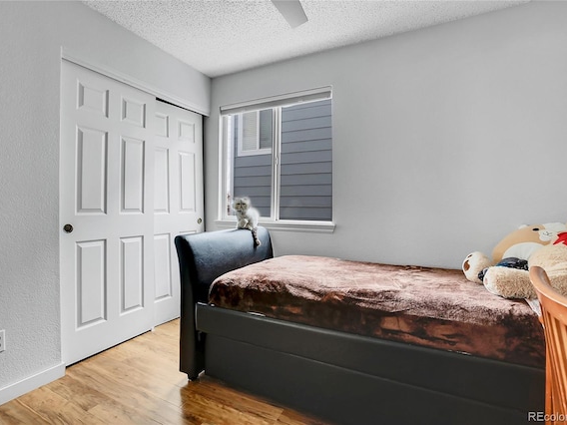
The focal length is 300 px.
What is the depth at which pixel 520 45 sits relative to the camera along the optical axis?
2.07 meters

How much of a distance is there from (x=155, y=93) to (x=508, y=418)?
2.99 metres

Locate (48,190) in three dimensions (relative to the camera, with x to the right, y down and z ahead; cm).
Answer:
(-145, -14, 177)

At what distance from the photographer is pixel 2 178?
156 cm

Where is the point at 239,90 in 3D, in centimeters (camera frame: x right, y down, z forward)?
(-47, -126, 304)

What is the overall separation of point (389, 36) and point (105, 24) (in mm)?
2185

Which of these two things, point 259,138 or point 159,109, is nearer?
point 159,109

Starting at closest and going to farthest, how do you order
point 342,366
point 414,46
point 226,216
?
point 342,366
point 414,46
point 226,216

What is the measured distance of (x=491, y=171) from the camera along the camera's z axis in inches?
84.2

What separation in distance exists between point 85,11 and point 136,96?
603 mm

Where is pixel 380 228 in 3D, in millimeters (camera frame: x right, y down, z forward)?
(794, 136, 2460)

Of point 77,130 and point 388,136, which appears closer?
point 77,130

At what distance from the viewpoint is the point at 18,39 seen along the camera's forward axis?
5.34 ft

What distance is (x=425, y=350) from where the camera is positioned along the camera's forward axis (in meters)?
1.24

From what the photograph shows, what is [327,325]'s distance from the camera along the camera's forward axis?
1.46m

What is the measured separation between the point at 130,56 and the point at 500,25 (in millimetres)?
2734

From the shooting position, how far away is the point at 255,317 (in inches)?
63.6

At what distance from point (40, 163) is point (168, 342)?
1.54m

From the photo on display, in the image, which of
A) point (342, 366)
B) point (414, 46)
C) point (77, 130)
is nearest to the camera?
point (342, 366)

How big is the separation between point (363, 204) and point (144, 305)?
2044mm

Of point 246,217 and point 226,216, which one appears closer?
point 246,217

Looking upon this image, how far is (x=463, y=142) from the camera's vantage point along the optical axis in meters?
2.21

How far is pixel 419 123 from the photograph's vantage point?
2.33 meters
